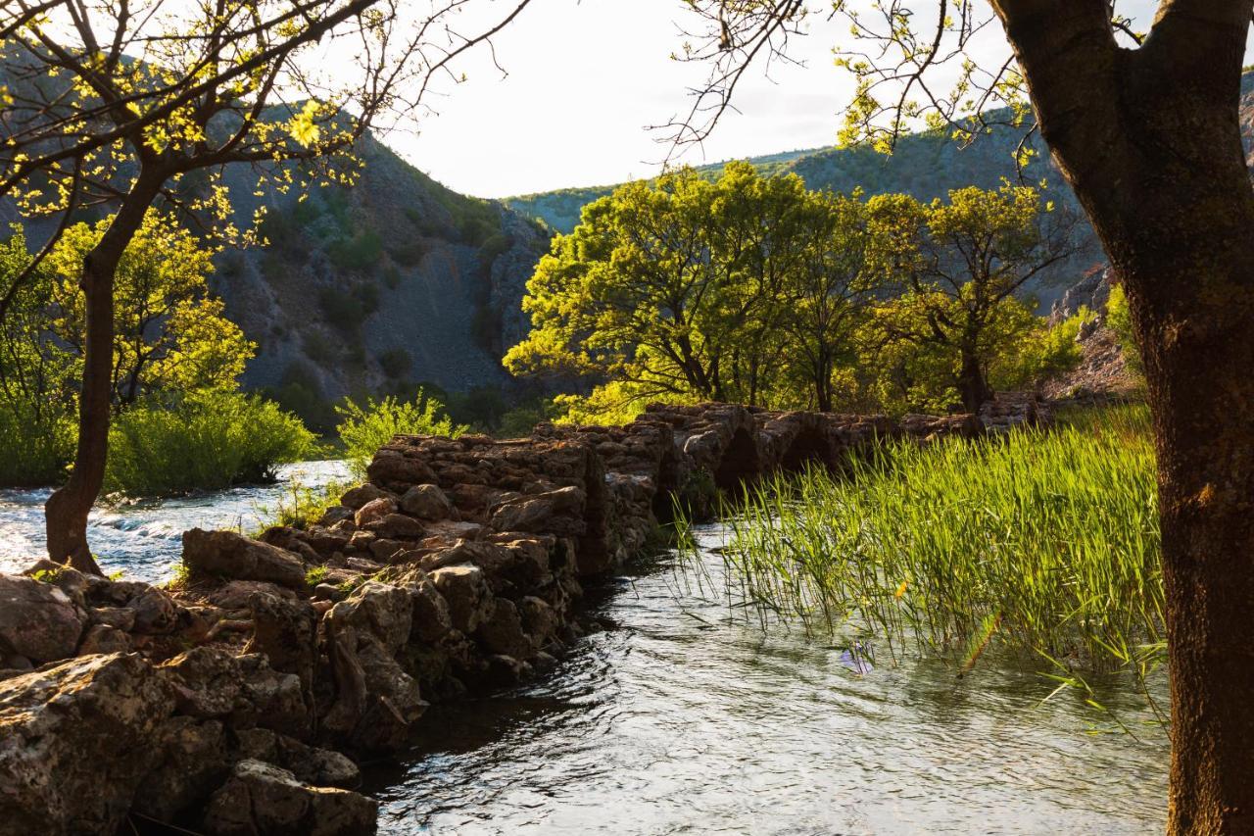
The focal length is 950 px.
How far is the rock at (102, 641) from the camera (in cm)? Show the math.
Edges: (79, 647), (132, 644)
Physical size ≈ 27.1 cm
Size in the image = sqrt((132 - 79)^2 + (647 - 644)^2) = 53 px
Depth = focal length * physical size / size in the image = 950 * 27.1 / 53 = 485.8 cm
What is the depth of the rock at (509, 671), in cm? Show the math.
Edges: (485, 671), (534, 671)
Physical size ≈ 36.5 cm
Size in the image = 534 - 485 = 49 px
Depth = focal length * physical size / size in the image = 950 * 36.5 / 49 = 707.7 cm
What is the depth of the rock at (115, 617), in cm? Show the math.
Edges: (90, 616), (134, 619)
Physical size ≈ 24.5 cm
Size in the image = sqrt((134 - 90)^2 + (619 - 616)^2) = 44 px
Depth = focal length * physical size / size in the image = 950 * 24.5 / 44 = 529.0 cm
